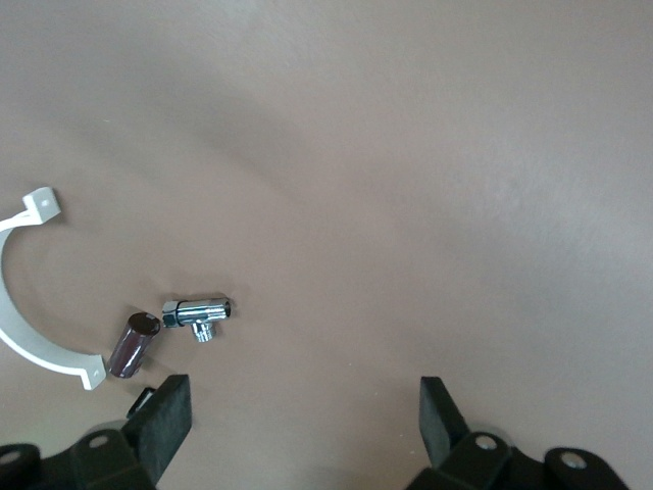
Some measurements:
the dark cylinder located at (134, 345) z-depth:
36.2 centimetres
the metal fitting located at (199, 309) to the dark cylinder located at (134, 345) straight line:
7.3 centimetres
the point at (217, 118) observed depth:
30.9 centimetres
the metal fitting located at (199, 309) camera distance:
35.4 centimetres
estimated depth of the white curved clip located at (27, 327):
39.5 centimetres
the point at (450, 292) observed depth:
34.5 centimetres
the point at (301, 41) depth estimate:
28.4 centimetres
